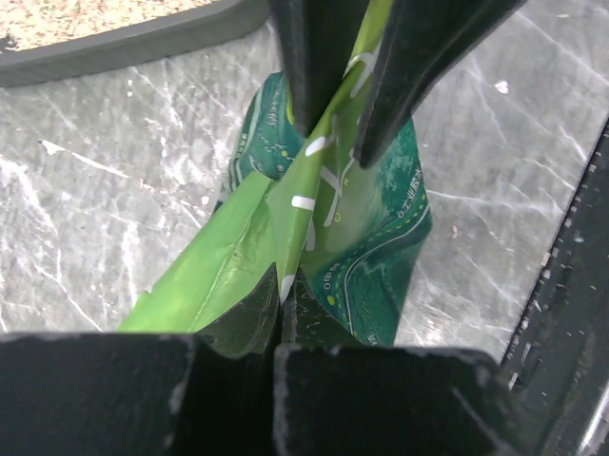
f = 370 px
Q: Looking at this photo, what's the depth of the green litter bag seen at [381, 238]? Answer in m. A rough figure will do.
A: 0.18 m
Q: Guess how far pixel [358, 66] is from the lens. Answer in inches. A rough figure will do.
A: 4 in
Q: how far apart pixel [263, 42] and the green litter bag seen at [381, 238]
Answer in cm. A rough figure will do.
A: 21 cm
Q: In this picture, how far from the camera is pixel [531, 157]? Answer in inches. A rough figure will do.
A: 10 in
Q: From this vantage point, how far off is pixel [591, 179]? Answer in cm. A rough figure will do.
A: 26 cm
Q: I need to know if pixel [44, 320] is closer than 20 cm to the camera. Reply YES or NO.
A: NO
